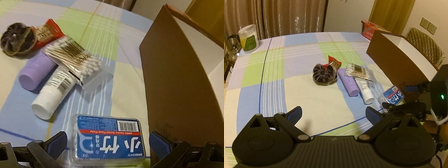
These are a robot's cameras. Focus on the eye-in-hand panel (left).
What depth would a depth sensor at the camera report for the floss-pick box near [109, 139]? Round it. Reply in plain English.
The camera depth at the floss-pick box near [109, 139] is 16 cm.

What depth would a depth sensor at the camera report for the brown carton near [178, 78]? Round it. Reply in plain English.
The camera depth at the brown carton near [178, 78] is 17 cm.

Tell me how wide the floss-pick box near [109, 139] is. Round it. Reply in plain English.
The floss-pick box near [109, 139] is approximately 6 cm in width.

